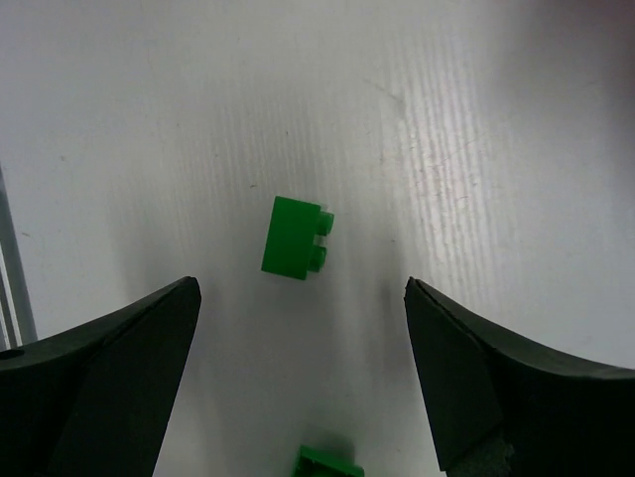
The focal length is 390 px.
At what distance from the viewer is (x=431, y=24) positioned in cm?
17.3

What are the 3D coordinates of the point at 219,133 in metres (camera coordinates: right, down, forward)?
(-0.048, -0.054, 0.188)

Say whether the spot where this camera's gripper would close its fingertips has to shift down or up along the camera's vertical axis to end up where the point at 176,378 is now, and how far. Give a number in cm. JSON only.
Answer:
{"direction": "down", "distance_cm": 2.7}

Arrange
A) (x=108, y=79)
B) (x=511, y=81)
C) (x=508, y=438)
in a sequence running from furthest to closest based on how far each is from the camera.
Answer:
(x=108, y=79) → (x=511, y=81) → (x=508, y=438)

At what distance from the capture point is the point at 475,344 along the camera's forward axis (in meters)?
0.086

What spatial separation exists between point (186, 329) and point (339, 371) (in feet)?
0.285

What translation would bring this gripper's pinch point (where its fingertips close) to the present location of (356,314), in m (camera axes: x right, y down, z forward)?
(0.025, 0.017, 0.040)

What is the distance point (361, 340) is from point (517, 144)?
116 mm

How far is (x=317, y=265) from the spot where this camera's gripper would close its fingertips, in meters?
0.029

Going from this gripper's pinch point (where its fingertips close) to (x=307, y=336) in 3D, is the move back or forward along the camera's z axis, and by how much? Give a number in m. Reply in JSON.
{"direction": "forward", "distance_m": 0.044}

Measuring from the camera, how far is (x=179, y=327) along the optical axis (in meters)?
0.130

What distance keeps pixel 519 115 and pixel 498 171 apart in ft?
0.085

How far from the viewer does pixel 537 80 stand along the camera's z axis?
17.0 centimetres

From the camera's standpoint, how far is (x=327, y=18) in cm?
17.8

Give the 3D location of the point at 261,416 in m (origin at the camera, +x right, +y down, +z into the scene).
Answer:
(-0.029, 0.089, 0.200)

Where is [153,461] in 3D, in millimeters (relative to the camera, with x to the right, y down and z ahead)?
(-48, 63, 111)

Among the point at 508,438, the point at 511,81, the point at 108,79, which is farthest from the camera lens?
the point at 108,79

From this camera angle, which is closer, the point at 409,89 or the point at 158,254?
the point at 409,89

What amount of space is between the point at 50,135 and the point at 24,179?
28 mm

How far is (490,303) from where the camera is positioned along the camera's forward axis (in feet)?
0.595

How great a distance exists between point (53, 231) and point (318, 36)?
16.9cm

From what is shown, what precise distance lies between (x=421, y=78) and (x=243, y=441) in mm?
200

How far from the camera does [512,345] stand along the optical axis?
3.35 inches

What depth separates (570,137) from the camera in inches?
6.72

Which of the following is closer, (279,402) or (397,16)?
(397,16)

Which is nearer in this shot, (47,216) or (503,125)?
(503,125)

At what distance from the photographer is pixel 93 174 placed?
198 millimetres
